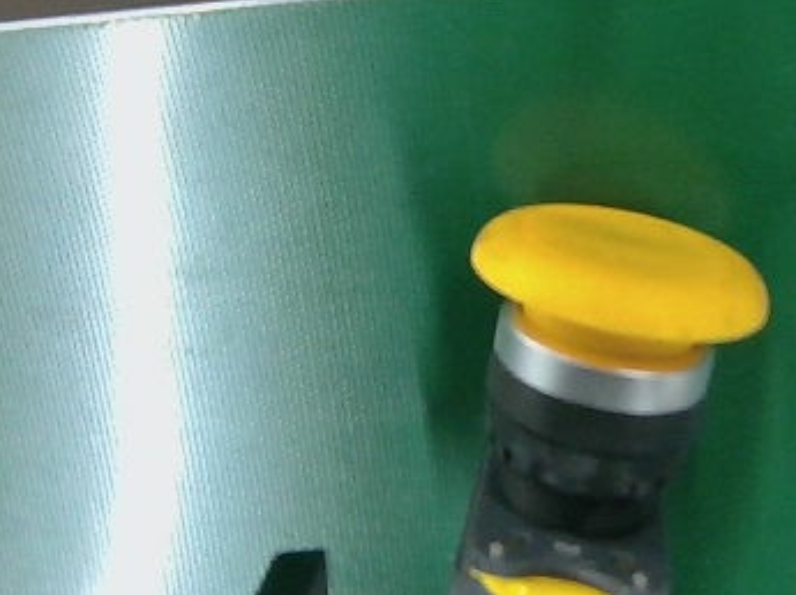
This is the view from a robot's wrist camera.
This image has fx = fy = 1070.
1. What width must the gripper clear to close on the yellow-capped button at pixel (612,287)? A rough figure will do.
I'd say 23 mm.
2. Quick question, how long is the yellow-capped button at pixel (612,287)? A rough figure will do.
42 mm.
